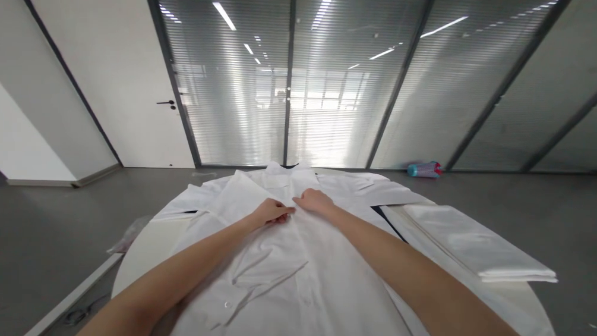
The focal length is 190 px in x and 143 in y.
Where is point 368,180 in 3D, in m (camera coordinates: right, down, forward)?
(0.244, 0.061, 0.681)

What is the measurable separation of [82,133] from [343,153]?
323.4 centimetres

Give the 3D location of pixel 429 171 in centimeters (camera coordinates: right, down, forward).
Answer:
(161.5, 6.6, 246.4)

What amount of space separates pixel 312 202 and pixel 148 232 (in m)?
0.388

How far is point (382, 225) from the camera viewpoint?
471mm

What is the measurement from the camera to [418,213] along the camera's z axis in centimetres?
50.0

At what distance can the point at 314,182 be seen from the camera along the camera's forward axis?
0.655 m

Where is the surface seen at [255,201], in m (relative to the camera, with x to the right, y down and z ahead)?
(-0.126, 0.132, 0.536)

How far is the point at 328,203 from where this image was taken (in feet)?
1.397

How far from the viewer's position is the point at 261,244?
37.7cm

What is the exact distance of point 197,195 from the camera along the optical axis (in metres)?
0.544

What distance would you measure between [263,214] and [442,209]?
475 mm

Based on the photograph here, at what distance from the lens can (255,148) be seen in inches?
187.15

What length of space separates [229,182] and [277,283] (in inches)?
16.15

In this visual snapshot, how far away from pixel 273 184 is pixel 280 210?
0.185m

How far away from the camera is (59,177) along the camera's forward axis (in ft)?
5.984

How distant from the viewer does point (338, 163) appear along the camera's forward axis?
9.210 feet
